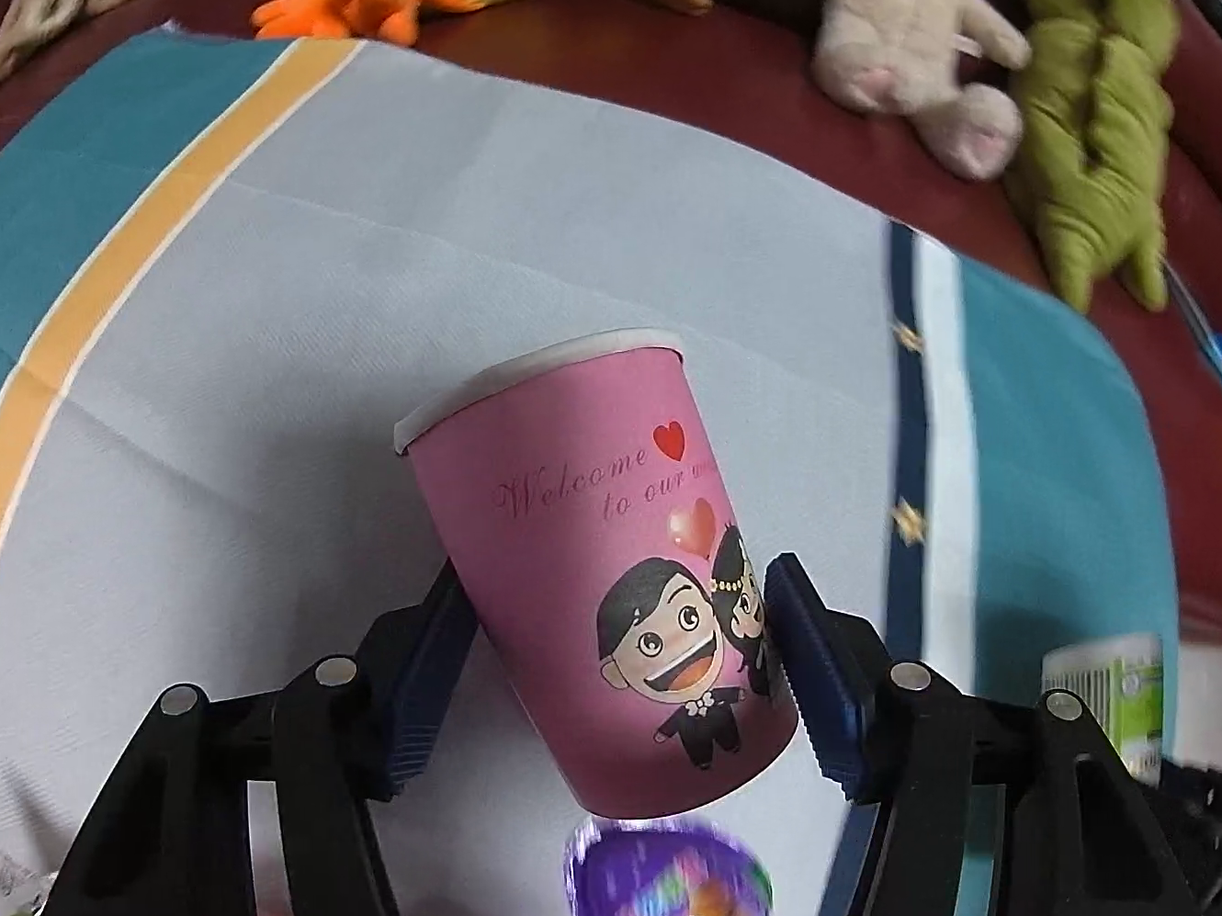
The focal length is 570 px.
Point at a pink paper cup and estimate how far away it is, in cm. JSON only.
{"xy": [610, 561], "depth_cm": 8.3}
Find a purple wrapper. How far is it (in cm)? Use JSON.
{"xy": [668, 903], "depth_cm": 10.4}
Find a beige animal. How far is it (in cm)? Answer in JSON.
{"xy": [904, 11], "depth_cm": 39.8}
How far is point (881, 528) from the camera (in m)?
0.187
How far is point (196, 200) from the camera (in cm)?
18.6
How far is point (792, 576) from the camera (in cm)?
9.8
